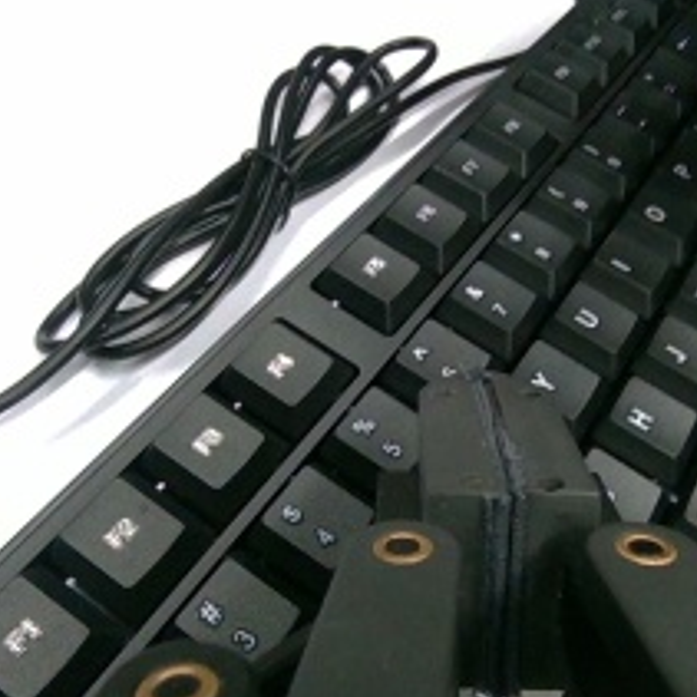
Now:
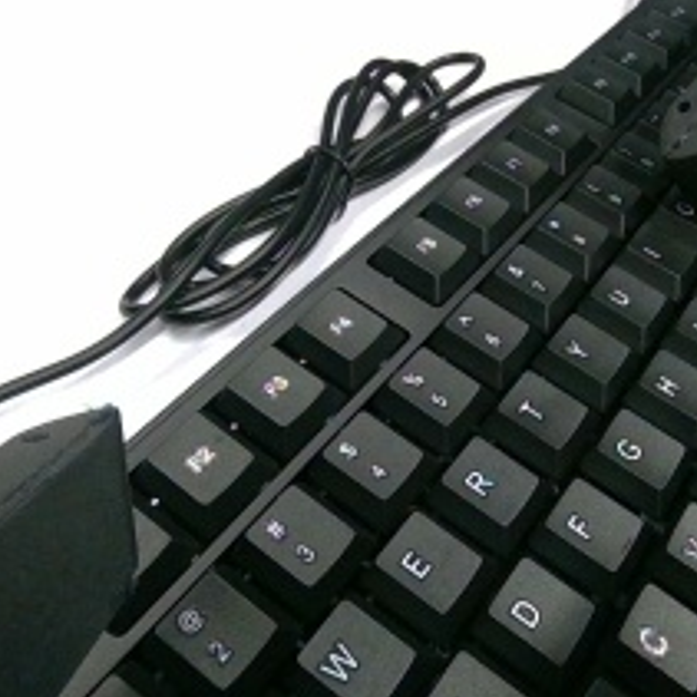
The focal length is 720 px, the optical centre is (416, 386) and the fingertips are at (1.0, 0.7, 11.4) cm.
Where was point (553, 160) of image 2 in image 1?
[512, 162]
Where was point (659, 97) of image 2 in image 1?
[626, 85]
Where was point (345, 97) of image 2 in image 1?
[285, 90]
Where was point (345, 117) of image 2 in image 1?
[285, 113]
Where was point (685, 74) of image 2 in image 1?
[653, 59]
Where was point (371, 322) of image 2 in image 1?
[315, 359]
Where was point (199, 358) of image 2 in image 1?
[128, 397]
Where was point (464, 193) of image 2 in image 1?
[416, 203]
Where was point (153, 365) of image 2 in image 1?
[76, 405]
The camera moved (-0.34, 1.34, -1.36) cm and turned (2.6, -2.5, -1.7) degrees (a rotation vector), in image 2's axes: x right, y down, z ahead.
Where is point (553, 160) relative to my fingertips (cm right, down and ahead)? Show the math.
Same point in image 1: (512, 162)
Lens distortion: small
With the camera's turn undone = (512, 162) rotated by (-2.6, 2.5, 1.7) degrees = (549, 199)
Disparity in y = 199 - 160 = 39 px
Pixels from centre = 199 - 386 = -187 px
Depth = (focal length * move down - pixels from centre * move ahead) / disparity = (720 * 1.34 - (-187) * (-1.36)) / 39 = (964.8 - 254.32) / 39 = 710.48 / 39 = 18.2 cm
Right of the camera = (x - centre x) * depth / focal length = (553 - 416) * 18.2 / 720 = 3.5 cm
Down from the camera = (y - centre y) * depth / focal length = (160 - 386) * 18.2 / 720 = -5.7 cm
From the fingertips = (right, down, depth) - fingertips = (3.5, -5.7, 18.2) - (1.0, 0.7, 11.4) = (2.5, -6.4, 6.8) cm
Between the fingers? no
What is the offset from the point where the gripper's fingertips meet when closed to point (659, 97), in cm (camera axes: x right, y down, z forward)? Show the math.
Same point in image 1: (626, 85)
Lens distortion: small
With the camera's turn undone = (626, 85) rotated by (-2.6, 2.5, 1.7) degrees = (665, 126)
Disparity in y = 126 - 97 = 29 px
Pixels from centre = 126 - 386 = -260 px
Depth = (focal length * move down - pixels from centre * move ahead) / disparity = (720 * 1.34 - (-260) * (-1.36)) / 29 = (964.8 - 353.6) / 29 = 611.2 / 29 = 21.1 cm
Right of the camera = (x - centre x) * depth / focal length = (659 - 416) * 21.1 / 720 = 7.1 cm
Down from the camera = (y - centre y) * depth / focal length = (97 - 386) * 21.1 / 720 = -8.5 cm
From the fingertips = (right, down, depth) - fingertips = (7.1, -8.5, 21.1) - (1.0, 0.7, 11.4) = (6.1, -9.2, 9.7) cm
Between the fingers? no
